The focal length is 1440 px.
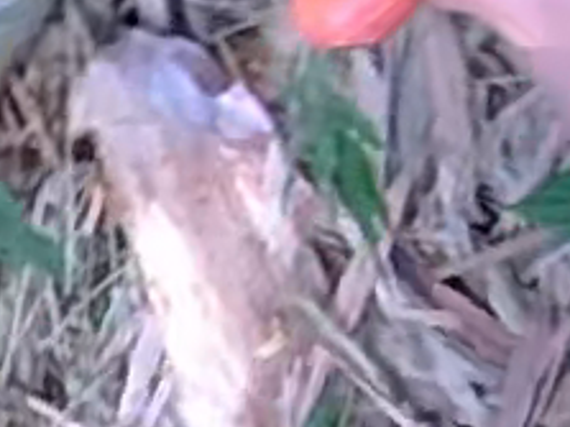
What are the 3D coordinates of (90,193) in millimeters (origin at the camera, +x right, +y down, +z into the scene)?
(-144, -15, 1059)

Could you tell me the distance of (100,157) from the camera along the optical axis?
102.9 cm

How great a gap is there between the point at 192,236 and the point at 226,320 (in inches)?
2.76

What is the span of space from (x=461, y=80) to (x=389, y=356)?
20.7 centimetres

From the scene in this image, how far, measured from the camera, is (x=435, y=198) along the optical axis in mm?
1050

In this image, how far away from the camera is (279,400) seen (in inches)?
42.69

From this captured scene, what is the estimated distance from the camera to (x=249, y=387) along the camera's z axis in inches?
42.34

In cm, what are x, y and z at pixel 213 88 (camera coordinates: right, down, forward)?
(-5.0, -8.7, 100.4)

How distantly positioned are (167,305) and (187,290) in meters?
0.019

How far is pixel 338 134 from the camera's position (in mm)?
835

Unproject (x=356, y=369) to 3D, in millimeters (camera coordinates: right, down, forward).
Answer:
(53, 115, 1065)

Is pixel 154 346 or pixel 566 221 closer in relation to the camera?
pixel 566 221

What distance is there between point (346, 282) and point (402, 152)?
10.3 centimetres

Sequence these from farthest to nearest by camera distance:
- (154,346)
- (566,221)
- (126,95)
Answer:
(154,346)
(126,95)
(566,221)

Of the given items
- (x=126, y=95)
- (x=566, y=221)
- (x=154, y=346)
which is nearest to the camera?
(x=566, y=221)

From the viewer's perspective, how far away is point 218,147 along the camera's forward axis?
1014mm

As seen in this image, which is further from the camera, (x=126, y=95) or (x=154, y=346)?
(x=154, y=346)

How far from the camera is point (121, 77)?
0.974m

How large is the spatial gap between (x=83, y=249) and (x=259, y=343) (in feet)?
0.539

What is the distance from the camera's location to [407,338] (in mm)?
1055

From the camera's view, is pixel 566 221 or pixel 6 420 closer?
pixel 566 221

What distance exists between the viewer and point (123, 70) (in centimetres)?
97.5

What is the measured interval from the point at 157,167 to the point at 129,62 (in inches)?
3.13
